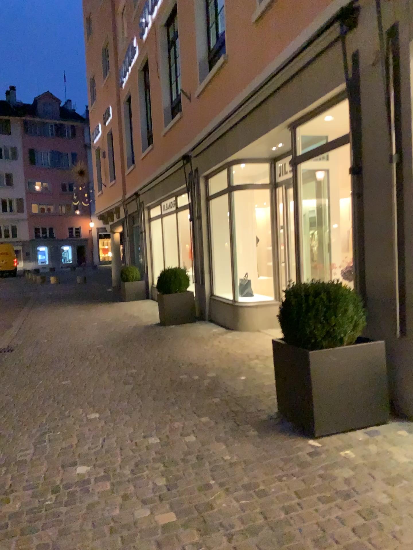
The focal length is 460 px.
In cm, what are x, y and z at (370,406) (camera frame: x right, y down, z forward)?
(115, 96, 320)

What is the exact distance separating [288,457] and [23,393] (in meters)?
3.03

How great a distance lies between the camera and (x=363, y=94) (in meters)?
3.52

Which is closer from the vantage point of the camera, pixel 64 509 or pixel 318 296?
pixel 64 509

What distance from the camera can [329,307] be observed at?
3207 mm

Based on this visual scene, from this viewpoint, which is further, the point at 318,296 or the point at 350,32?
the point at 350,32

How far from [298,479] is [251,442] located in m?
0.58

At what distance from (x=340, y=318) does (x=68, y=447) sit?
7.00 ft

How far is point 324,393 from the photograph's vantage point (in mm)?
3096

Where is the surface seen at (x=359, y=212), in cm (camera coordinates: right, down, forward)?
(122, -45, 361)

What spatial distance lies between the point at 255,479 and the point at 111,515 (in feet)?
2.67

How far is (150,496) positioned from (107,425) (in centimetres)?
120

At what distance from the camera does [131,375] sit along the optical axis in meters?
4.95

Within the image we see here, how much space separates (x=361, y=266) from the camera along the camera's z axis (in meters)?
3.67

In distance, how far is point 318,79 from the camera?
4.19 m

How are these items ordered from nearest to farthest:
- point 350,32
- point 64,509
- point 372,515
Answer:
1. point 372,515
2. point 64,509
3. point 350,32

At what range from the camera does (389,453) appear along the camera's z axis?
2.75 meters

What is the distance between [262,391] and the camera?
409 centimetres

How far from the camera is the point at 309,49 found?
4297mm

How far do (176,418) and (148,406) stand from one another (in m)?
0.44

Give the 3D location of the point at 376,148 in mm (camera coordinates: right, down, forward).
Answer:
(1279, -905, 3412)

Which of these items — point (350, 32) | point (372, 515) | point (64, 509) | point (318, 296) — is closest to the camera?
point (372, 515)
